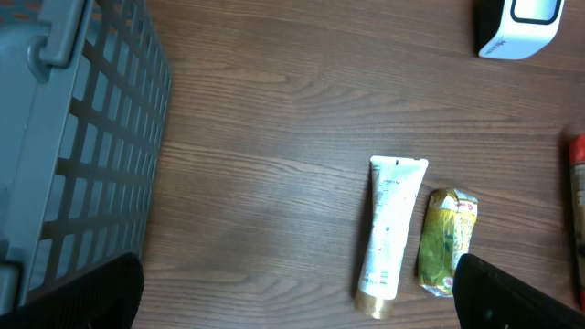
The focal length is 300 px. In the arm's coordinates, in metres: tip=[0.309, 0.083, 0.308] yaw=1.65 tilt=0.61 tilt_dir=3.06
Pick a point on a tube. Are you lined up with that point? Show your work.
Tube: pixel (397, 172)
Spot straight below the gripper: (266, 222)
Gap right in the picture ≈ 0.172 m
Gap up in the picture ≈ 0.069 m
Picture right, in the arm's axes = (cos(yaw), sin(yaw)) = (cos(1.65), sin(1.65)) = (-0.079, 0.997)
Picture up, in the arm's axes = (-sin(yaw), cos(yaw)) = (-0.997, -0.079)
Move = gap right × picture right + gap up × picture up = 0.172 × (-0.079, 0.997) + 0.069 × (-0.997, -0.079) = (-0.082, 0.166) m
New position = tip + move = (0.309, 0.083) + (-0.082, 0.166) = (0.227, 0.249) m
Length of the move = √((-0.082)² + 0.166²) = 0.185 m
Lined up (within 0.02 m)? 0.185 ≥ 0.02, so no
